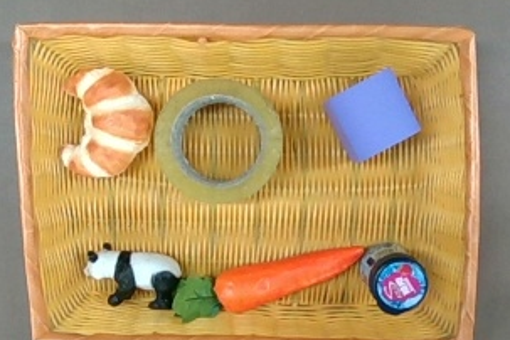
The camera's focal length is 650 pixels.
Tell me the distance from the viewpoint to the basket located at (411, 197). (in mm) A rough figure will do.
622 mm
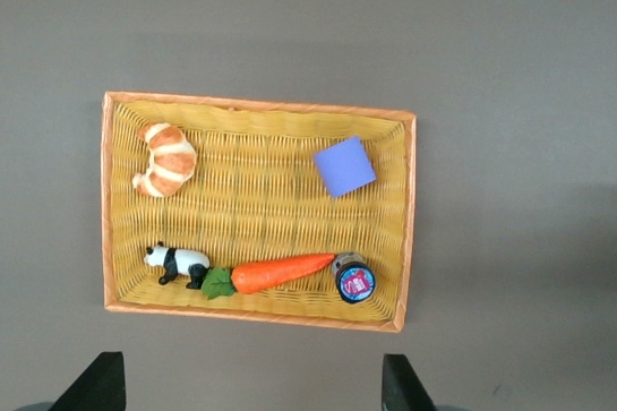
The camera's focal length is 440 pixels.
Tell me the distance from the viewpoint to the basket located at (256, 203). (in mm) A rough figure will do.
619 mm
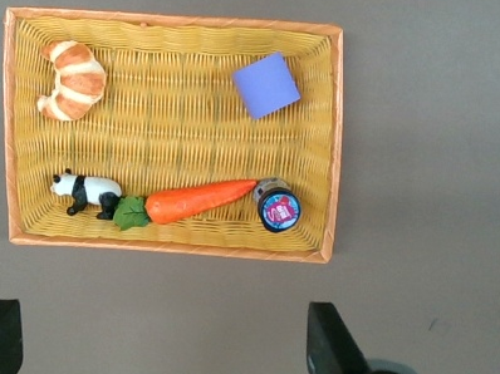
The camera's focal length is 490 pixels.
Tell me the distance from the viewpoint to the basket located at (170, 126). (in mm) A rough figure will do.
636 mm
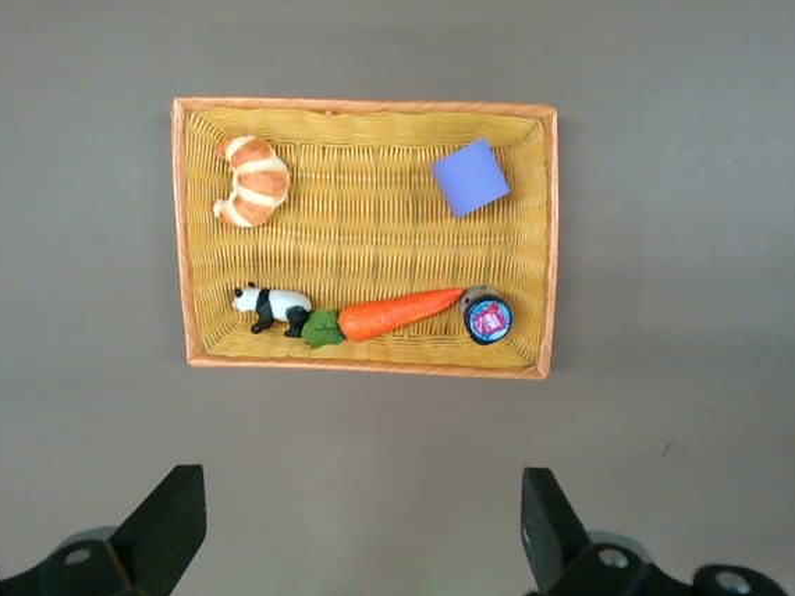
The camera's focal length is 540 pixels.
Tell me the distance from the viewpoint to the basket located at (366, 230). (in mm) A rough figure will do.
622 mm
